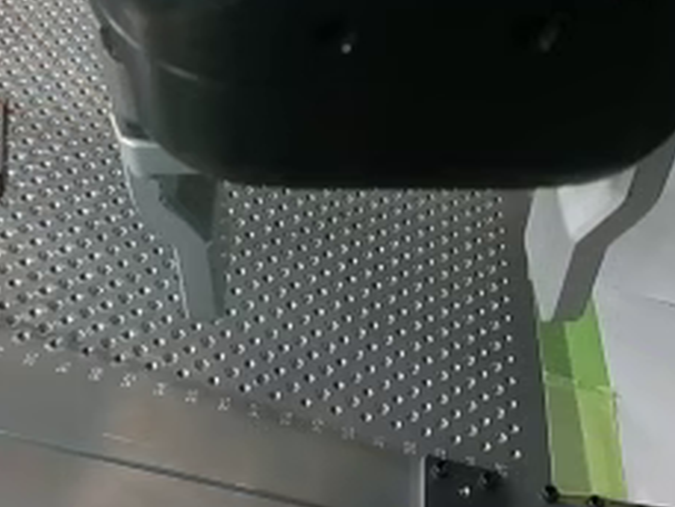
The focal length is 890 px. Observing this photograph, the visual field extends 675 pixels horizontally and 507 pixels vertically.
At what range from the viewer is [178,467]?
0.515m

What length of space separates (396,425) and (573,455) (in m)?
0.125

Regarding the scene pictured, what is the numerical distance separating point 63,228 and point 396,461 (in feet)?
0.916

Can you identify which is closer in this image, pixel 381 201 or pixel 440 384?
pixel 440 384

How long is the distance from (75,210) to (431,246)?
0.274 metres

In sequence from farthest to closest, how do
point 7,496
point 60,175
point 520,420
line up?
1. point 60,175
2. point 520,420
3. point 7,496

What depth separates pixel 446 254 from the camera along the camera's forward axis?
2.317ft

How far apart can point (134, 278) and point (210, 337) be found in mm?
70

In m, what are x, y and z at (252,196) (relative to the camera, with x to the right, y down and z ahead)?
(-0.067, -0.045, 0.698)

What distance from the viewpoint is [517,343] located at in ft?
2.156

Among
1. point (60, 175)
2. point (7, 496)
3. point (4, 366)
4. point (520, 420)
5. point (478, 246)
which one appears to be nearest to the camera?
point (7, 496)

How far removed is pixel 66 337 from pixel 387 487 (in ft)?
0.720

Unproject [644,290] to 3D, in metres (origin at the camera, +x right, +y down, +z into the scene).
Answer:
(0.254, 0.031, 0.752)

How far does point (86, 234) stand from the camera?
62.5 cm

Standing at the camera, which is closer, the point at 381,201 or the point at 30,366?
the point at 30,366

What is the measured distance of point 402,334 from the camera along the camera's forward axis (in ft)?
2.073

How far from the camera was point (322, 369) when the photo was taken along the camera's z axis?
592 mm

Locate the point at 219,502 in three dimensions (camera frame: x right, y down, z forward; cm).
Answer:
(-6.6, 14.0, 50.4)

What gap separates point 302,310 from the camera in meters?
0.625

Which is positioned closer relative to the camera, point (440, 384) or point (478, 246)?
point (440, 384)

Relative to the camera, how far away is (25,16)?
2.598 ft

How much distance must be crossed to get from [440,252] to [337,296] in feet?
0.355

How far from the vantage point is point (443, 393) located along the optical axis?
0.603 meters
